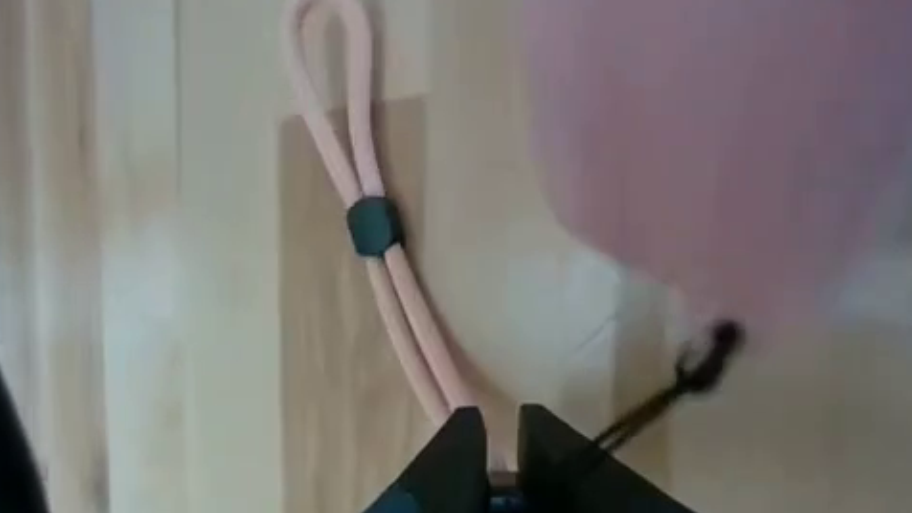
- the dark bead at (376,226) width, estimated: 1.2cm.
- the dark bead at (376,226) camera range: 13.7cm.
